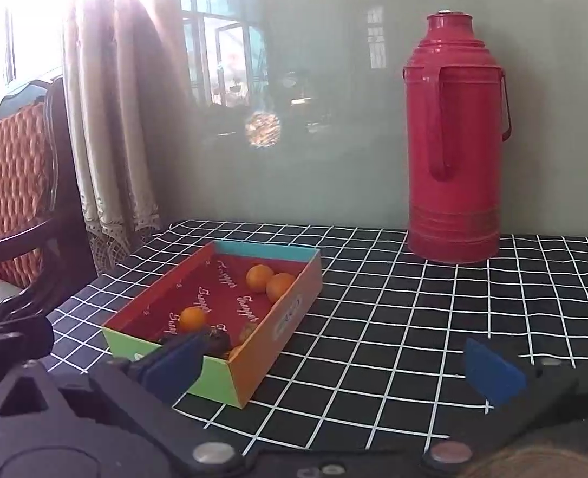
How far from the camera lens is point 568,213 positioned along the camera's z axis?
0.570m

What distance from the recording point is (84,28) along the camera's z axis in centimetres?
65.6

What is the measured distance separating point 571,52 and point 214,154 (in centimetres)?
70.0

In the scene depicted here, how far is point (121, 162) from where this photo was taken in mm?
797

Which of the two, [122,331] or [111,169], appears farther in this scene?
[111,169]

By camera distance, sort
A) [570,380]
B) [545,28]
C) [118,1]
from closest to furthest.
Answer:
1. [570,380]
2. [545,28]
3. [118,1]

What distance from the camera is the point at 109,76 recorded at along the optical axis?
0.731 meters

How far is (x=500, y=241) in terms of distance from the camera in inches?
23.16

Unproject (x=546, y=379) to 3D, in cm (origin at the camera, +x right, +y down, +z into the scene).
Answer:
(5.4, 3.1, 7.1)

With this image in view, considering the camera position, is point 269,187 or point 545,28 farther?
point 269,187

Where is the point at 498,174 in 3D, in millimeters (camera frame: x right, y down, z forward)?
(288, -93, 514)

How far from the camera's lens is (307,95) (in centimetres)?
69.4

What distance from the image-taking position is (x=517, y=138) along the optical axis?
0.572 m

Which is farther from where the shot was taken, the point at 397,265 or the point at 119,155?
the point at 119,155

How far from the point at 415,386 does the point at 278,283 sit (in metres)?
0.213

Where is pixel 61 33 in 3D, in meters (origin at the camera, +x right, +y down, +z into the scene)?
(-0.522, -0.445, 0.694)

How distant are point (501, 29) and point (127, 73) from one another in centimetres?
70.7

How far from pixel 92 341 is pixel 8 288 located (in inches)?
25.00

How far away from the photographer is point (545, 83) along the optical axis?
51.9 cm

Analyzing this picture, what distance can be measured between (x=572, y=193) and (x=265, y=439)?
0.604 metres

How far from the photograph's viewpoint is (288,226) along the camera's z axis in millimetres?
760

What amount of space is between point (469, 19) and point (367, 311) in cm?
41.3

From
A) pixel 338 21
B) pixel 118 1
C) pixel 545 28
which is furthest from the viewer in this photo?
pixel 118 1
